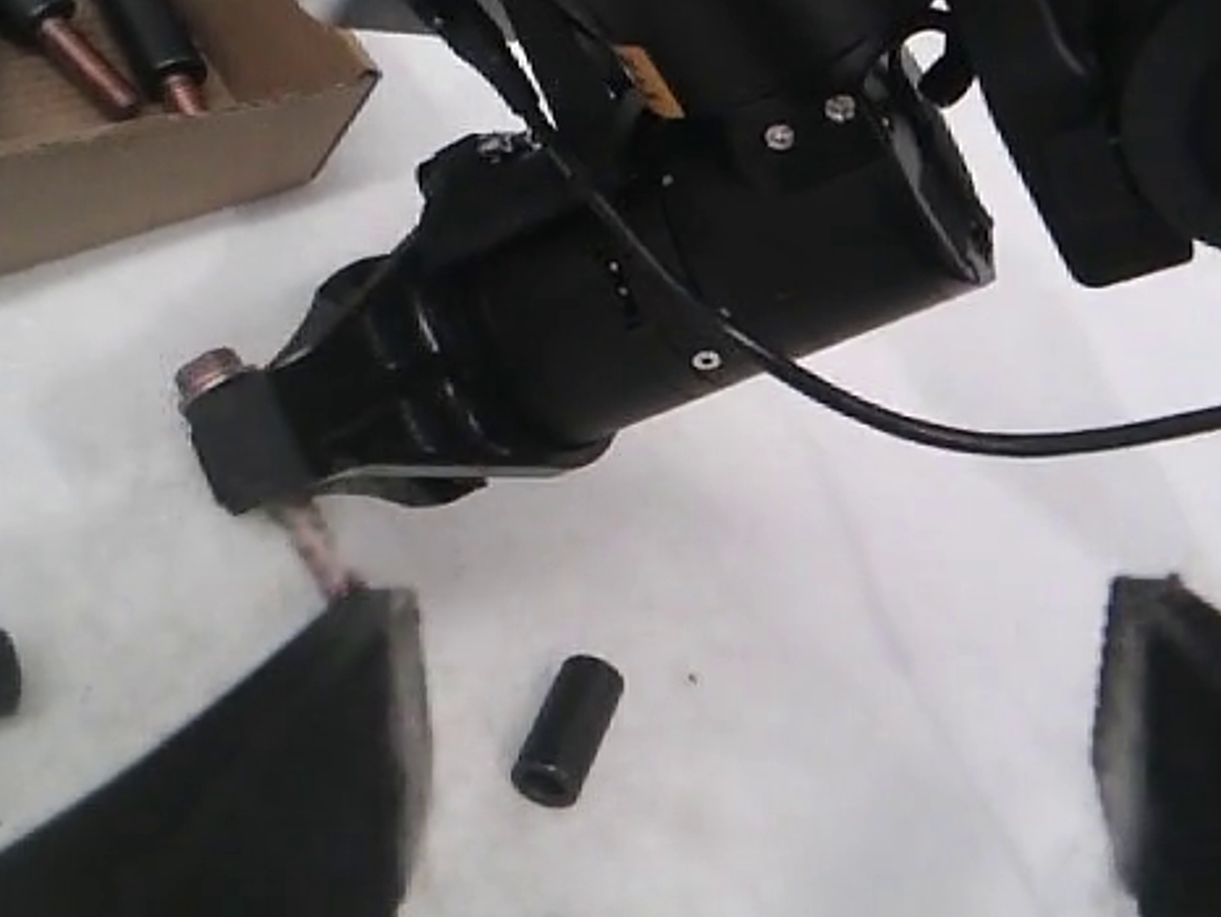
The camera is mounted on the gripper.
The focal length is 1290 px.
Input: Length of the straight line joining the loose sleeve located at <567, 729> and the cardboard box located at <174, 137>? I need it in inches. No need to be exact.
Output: 7 inches
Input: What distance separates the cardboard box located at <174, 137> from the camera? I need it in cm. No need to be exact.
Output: 30 centimeters
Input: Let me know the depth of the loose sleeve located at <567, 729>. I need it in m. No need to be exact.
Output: 0.31 meters
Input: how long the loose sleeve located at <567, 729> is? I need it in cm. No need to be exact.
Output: 4 centimeters
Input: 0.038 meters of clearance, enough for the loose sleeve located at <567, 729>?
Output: yep
